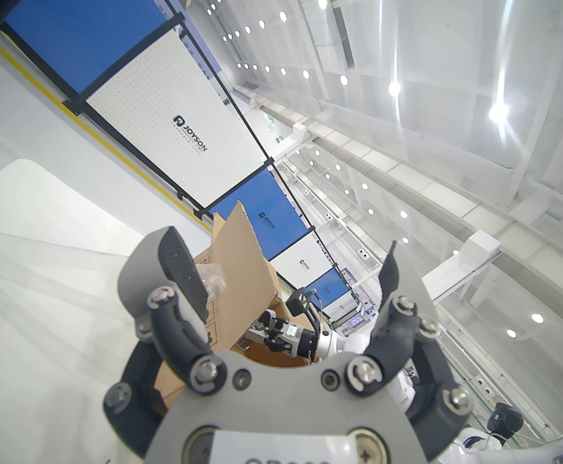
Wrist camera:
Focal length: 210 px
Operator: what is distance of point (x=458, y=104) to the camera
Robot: Roughly 4.42 m
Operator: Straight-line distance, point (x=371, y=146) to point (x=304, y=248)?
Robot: Roughly 5.30 m
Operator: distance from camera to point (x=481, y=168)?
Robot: Roughly 4.83 m
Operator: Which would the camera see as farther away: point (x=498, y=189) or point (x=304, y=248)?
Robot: Point (x=498, y=189)
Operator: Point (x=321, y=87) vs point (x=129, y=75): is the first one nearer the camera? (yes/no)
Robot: No
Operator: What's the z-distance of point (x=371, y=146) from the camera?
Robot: Roughly 7.13 m
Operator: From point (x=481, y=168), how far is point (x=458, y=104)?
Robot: Roughly 1.64 m
